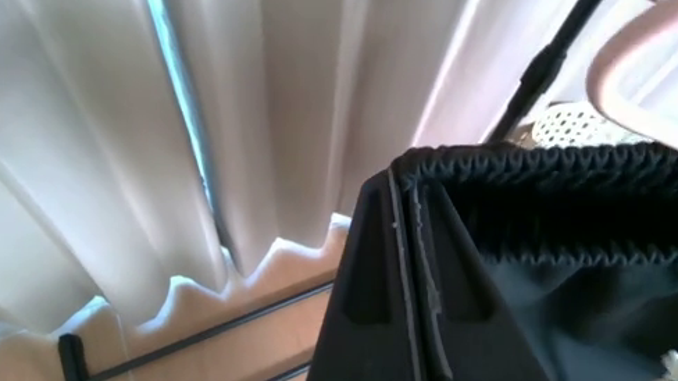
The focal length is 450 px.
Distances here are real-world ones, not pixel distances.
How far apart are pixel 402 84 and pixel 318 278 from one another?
0.621 metres

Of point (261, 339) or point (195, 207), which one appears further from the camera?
point (261, 339)

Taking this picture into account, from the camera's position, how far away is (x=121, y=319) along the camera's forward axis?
1.082 meters

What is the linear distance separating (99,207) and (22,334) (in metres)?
0.556

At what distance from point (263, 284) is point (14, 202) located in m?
0.620

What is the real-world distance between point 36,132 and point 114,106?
0.322 feet

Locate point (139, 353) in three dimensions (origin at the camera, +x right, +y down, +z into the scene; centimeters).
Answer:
(-46.9, 38.6, 108.3)

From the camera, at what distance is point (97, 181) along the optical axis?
745 mm

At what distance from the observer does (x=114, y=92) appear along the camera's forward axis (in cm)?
60.0

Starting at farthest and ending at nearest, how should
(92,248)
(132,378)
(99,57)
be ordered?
(132,378)
(92,248)
(99,57)

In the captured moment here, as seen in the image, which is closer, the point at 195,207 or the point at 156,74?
the point at 156,74

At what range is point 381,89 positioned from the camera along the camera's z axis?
2.721ft

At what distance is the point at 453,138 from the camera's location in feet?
3.573

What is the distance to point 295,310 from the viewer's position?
1170 mm

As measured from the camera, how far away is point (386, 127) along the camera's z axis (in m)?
0.916

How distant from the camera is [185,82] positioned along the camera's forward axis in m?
0.603

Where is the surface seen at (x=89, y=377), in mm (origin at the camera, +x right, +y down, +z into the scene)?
(-563, 424, 1040)

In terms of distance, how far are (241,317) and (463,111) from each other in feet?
2.402

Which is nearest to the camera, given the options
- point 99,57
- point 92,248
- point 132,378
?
point 99,57

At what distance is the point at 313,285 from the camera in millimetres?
1211

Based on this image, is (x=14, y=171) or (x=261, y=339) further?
(x=261, y=339)

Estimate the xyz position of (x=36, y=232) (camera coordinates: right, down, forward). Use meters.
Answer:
(-0.513, 0.073, 0.797)

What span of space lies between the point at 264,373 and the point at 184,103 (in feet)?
2.334
